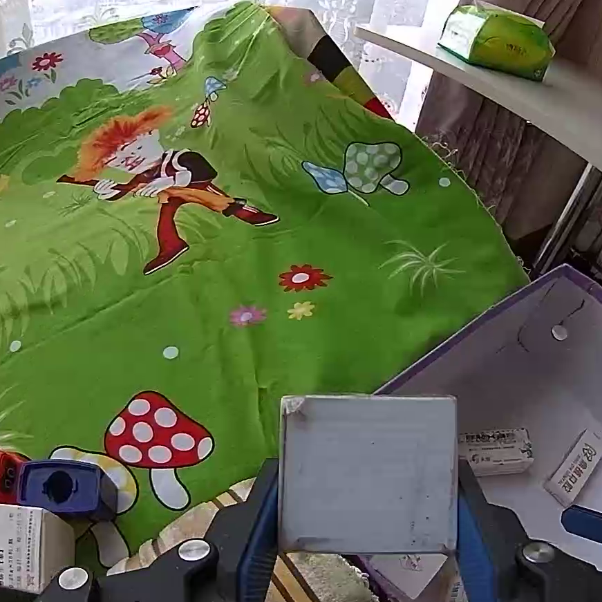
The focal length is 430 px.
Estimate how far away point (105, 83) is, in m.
0.379
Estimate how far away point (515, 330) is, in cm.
41.2
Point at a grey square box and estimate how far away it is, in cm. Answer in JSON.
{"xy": [368, 468], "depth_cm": 9.9}
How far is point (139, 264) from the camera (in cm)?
28.4
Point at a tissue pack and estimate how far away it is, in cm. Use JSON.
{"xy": [496, 43], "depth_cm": 42.2}
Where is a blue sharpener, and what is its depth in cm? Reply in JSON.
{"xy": [64, 488], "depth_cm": 16.6}
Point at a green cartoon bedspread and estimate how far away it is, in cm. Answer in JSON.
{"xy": [206, 309], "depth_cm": 27.0}
